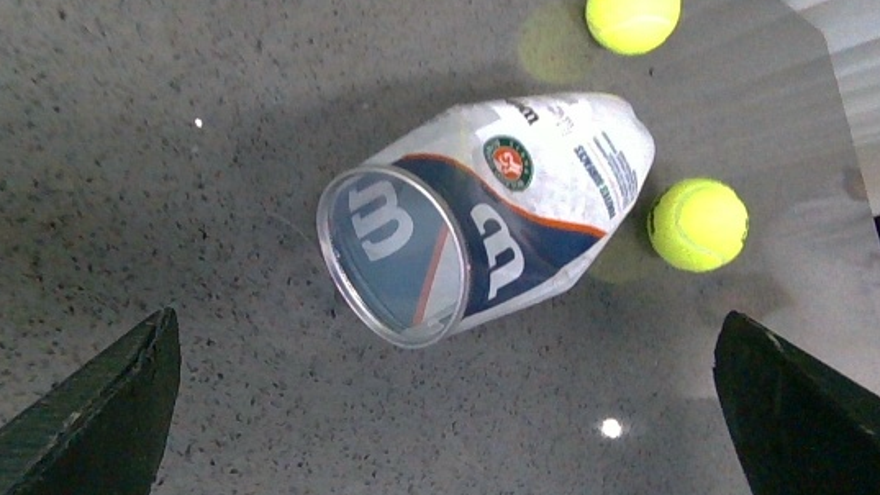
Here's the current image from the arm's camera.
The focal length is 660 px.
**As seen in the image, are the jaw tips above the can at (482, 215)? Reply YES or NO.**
NO.

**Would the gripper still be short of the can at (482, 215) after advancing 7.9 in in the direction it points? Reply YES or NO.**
NO

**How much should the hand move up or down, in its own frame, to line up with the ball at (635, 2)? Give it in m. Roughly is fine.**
Go 0.04 m down.

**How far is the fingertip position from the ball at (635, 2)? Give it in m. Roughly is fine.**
About 0.43 m straight-line.

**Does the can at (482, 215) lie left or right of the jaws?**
Should be right.

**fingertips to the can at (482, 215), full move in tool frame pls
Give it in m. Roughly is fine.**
Move the gripper 0.03 m right, 0.06 m down and 0.14 m forward.

